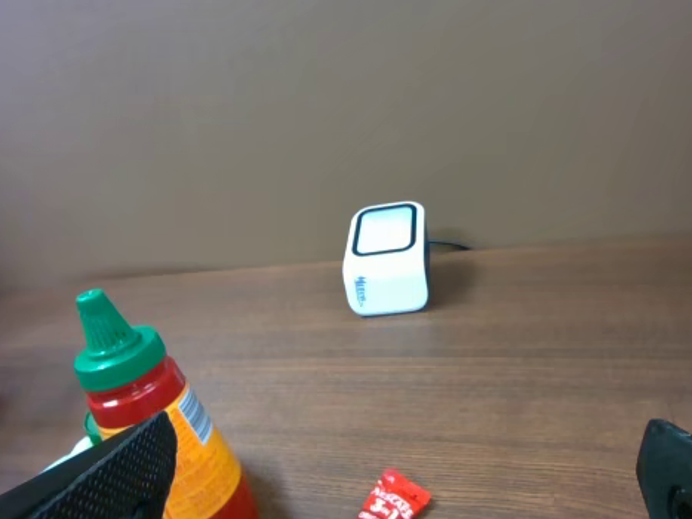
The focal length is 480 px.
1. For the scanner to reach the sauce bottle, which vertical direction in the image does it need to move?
Down.
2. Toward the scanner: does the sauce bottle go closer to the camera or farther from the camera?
Farther.
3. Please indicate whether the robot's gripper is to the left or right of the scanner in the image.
Right.
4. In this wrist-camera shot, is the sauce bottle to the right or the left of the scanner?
Left.
